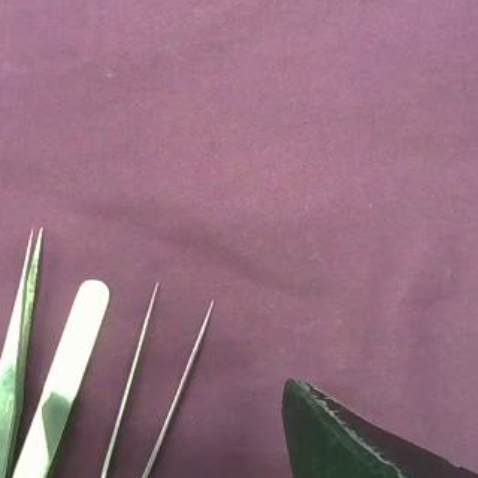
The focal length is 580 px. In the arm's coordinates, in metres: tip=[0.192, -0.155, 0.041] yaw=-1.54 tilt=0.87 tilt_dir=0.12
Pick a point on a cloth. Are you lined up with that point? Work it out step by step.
Cloth: pixel (351, 139)
Going straight down, the gripper lands at: (147, 381)
Offset right in the image ~ 0.060 m
Offset up in the image ~ 0.071 m
Image right, in the arm's axes = (cos(yaw), sin(yaw)) = (cos(-1.54), sin(-1.54)) = (0.031, -1.000)
Image up, in the arm's axes = (-sin(yaw), cos(yaw)) = (1.000, 0.031)
Move = offset right * image right + offset up * image up = 0.060 * (0.031, -1.000) + 0.071 * (1.000, 0.031) = (0.073, -0.058) m
Goal = tip + move = (0.192, -0.155) + (0.073, -0.058) = (0.265, -0.213) m
Length of the move = sqrt(0.073**2 + (-0.058)**2) = 0.093 m
Lined up (within 0.02 m)? 0.093 >= 0.02, so no
